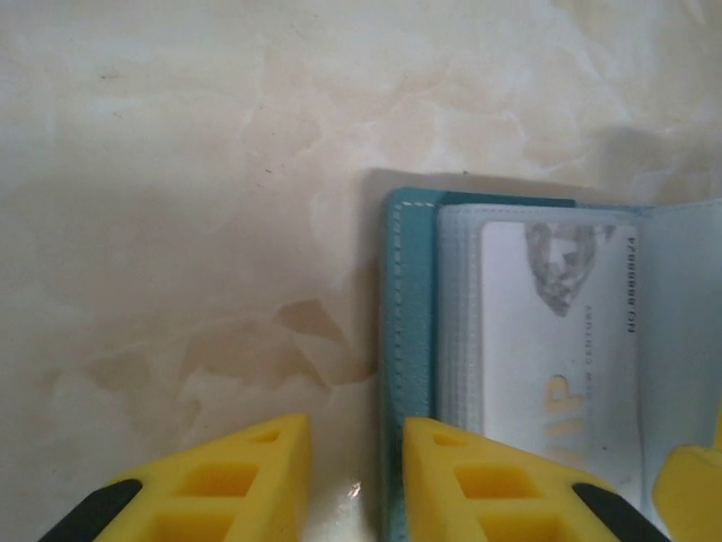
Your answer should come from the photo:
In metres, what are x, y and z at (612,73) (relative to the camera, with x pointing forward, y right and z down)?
(0.127, 0.075, -0.058)

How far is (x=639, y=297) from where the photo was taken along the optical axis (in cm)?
11.8

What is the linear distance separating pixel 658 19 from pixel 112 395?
17.8cm

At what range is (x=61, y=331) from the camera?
0.078m

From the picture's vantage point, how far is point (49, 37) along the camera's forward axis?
0.077 m

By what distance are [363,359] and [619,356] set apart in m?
0.069

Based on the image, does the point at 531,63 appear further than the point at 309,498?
Yes

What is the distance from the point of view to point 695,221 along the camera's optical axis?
0.391 ft

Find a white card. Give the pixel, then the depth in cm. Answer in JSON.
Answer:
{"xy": [553, 340], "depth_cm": 10.4}

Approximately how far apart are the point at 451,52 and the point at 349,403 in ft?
0.284

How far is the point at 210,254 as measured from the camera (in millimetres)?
87

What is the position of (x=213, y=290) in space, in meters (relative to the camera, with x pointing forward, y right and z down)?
(0.088, -0.028, 0.003)

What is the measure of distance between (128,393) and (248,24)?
76mm

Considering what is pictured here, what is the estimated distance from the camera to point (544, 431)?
0.104 meters

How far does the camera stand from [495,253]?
0.316ft

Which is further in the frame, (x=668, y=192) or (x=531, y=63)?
(x=668, y=192)

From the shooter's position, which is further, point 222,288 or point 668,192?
point 668,192

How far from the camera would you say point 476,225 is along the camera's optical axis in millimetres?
95
